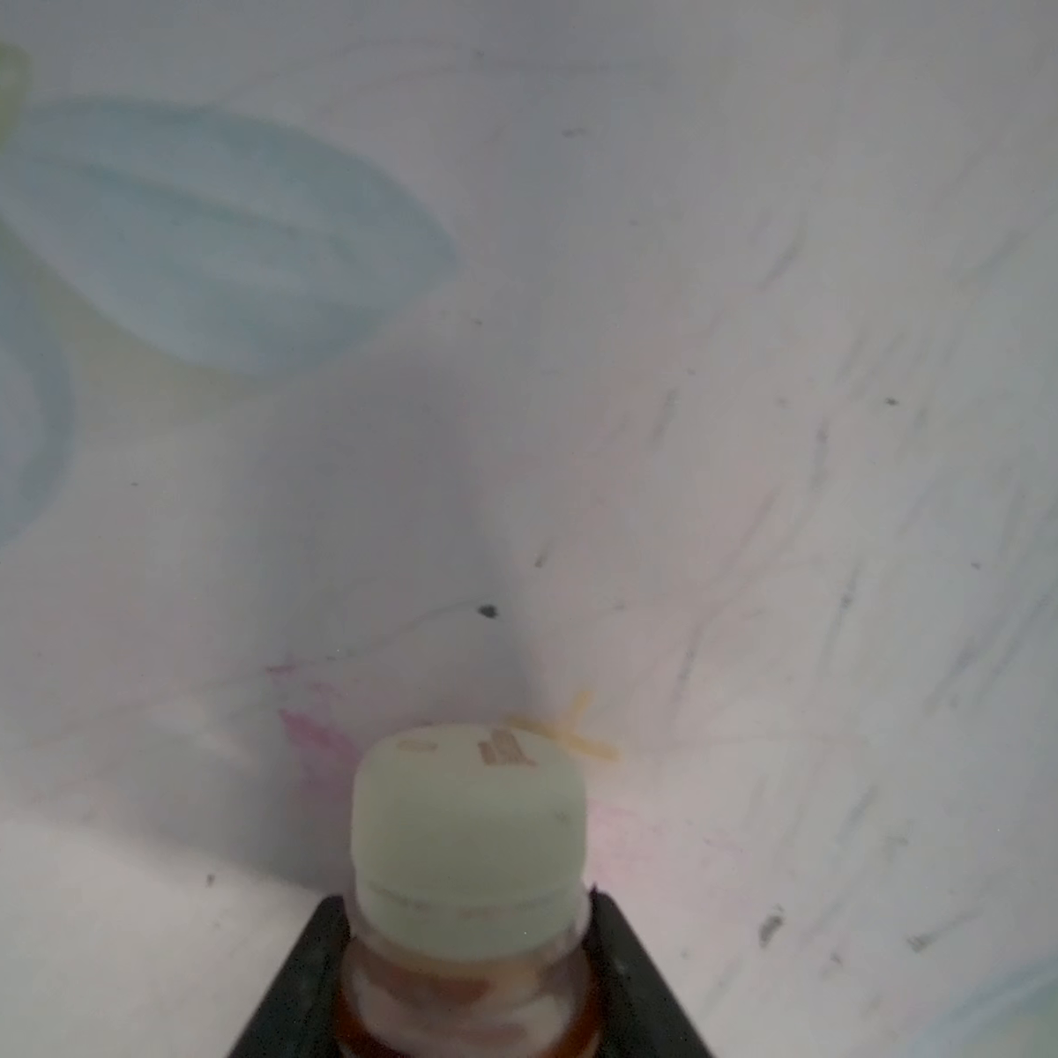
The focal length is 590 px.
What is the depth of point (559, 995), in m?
0.072
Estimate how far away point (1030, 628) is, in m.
0.125
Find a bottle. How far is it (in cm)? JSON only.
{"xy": [469, 979], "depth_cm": 6.9}
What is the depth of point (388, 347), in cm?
9.1
